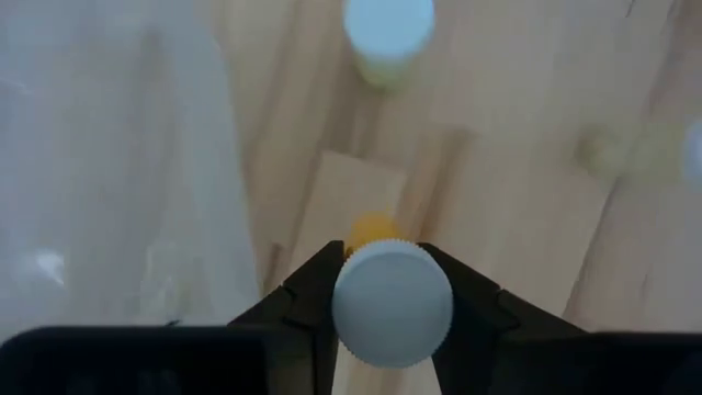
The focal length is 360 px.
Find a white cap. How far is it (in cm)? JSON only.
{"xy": [392, 304], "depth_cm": 7.5}
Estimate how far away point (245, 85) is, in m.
0.17
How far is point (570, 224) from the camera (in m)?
0.17
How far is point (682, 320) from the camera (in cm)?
17.3
